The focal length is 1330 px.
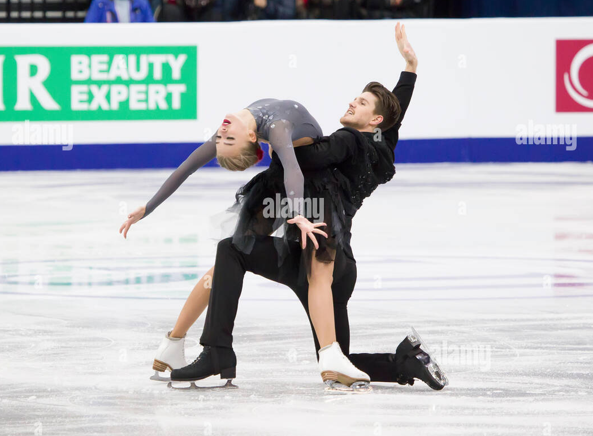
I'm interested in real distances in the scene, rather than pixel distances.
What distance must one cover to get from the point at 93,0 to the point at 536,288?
7.45m

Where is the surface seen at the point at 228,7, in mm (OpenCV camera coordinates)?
(-704, -2181, 13825)

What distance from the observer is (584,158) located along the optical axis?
14173 millimetres

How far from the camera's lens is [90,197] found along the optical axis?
1111cm

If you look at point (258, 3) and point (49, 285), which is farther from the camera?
point (258, 3)

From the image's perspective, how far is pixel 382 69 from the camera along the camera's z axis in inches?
538

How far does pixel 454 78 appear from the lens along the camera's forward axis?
1373 centimetres

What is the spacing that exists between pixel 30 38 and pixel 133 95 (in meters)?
1.13

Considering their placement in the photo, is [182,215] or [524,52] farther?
[524,52]

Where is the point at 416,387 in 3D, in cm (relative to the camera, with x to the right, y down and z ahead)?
(45, 63, 496)

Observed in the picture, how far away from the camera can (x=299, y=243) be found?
4820 mm

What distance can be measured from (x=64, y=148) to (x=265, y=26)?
2.36m

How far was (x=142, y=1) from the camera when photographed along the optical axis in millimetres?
13244

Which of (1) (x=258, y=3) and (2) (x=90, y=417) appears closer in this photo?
(2) (x=90, y=417)

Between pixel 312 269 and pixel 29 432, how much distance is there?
1.19 m

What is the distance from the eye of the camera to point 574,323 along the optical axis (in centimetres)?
609

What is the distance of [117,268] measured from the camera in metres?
7.63

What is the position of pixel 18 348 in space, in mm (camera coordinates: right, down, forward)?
(-1162, 547, 5561)

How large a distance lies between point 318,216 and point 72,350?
1.36 meters

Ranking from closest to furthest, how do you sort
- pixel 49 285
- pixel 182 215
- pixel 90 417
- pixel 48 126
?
1. pixel 90 417
2. pixel 49 285
3. pixel 182 215
4. pixel 48 126

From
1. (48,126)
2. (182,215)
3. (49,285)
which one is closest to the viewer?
(49,285)

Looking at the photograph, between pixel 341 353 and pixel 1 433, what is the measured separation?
1265 millimetres

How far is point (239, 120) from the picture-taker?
188 inches
